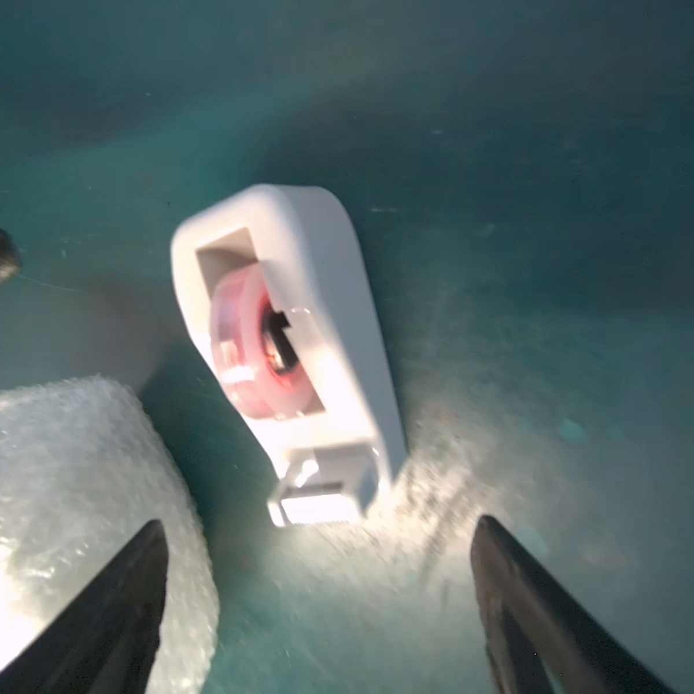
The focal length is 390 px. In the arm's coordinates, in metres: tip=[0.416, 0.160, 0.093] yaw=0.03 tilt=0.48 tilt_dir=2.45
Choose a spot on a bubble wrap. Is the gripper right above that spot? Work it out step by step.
Bubble wrap: at (22, 509)
Where the gripper would land: (362, 462)
Offset right in the picture ≈ -0.121 m
Offset up in the picture ≈ -0.020 m
Picture right, in the arm's axes = (cos(yaw), sin(yaw)) = (cos(0.03), sin(0.03)) = (1.000, 0.030)
Picture up, in the arm's axes = (-sin(yaw), cos(yaw)) = (-0.030, 1.000)
Move = offset right × picture right + offset up × picture up = -0.121 × (1.000, 0.030) + (-0.020) × (-0.030, 1.000) = (-0.120, -0.024) m
New position = tip + move = (0.416, 0.160) + (-0.120, -0.024) = (0.296, 0.136) m
Length of the move = √((-0.120)² + (-0.024)²) = 0.122 m
Lined up (within 0.02 m)? 0.122 ≥ 0.02, so no
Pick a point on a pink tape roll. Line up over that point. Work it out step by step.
Pink tape roll: at (269, 388)
Where the gripper would land: (362, 462)
Offset right in the picture ≈ -0.029 m
Offset up in the picture ≈ 0.027 m
Picture right, in the arm's axes = (cos(yaw), sin(yaw)) = (cos(0.03), sin(0.03)) = (1.000, 0.030)
Picture up, in the arm's axes = (-sin(yaw), cos(yaw)) = (-0.030, 1.000)
Move = offset right × picture right + offset up × picture up = -0.029 × (1.000, 0.030) + 0.027 × (-0.030, 1.000) = (-0.030, 0.026) m
New position = tip + move = (0.416, 0.160) + (-0.030, 0.026) = (0.386, 0.186) m
Length of the move = √((-0.030)² + 0.026²) = 0.040 m
Already lined up (within 0.02 m)? 0.040 ≥ 0.02, so no
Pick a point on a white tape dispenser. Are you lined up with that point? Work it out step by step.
White tape dispenser: at (273, 295)
Where the gripper would land: (362, 462)
Offset right in the picture ≈ -0.029 m
Offset up in the picture ≈ 0.057 m
Picture right, in the arm's axes = (cos(yaw), sin(yaw)) = (cos(0.03), sin(0.03)) = (1.000, 0.030)
Picture up, in the arm's axes = (-sin(yaw), cos(yaw)) = (-0.030, 1.000)
Move = offset right × picture right + offset up × picture up = -0.029 × (1.000, 0.030) + 0.057 × (-0.030, 1.000) = (-0.031, 0.056) m
New position = tip + move = (0.416, 0.160) + (-0.031, 0.056) = (0.385, 0.216) m
Length of the move = √((-0.031)² + 0.056²) = 0.064 m
Lined up (within 0.02 m)? 0.064 ≥ 0.02, so no
